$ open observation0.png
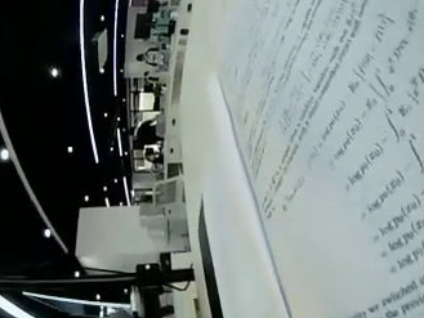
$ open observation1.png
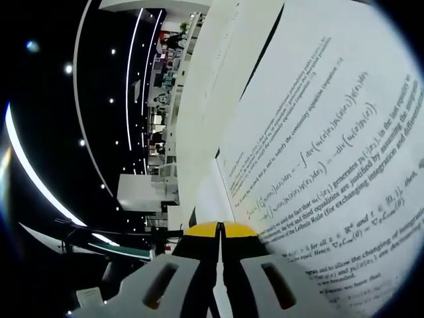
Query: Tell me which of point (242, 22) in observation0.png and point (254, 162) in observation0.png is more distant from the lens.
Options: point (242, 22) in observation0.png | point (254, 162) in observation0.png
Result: point (242, 22) in observation0.png
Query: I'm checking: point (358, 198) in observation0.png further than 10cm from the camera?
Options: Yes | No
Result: No
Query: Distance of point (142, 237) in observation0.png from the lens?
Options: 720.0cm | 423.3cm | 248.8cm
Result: 423.3cm
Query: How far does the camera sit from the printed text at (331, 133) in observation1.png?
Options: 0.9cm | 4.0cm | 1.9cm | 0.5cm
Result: 4.0cm
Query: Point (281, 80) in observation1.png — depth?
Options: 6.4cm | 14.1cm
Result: 6.4cm
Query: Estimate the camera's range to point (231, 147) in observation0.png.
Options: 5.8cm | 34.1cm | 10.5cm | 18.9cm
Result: 18.9cm
